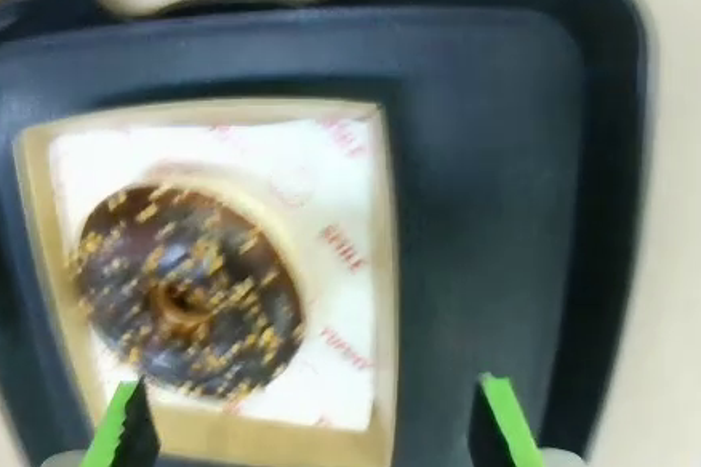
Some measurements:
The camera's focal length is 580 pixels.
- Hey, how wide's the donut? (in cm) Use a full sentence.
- The true width of the donut is 8.9 centimeters.
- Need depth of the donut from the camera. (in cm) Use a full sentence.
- The donut has a depth from the camera of 20.2 centimeters.
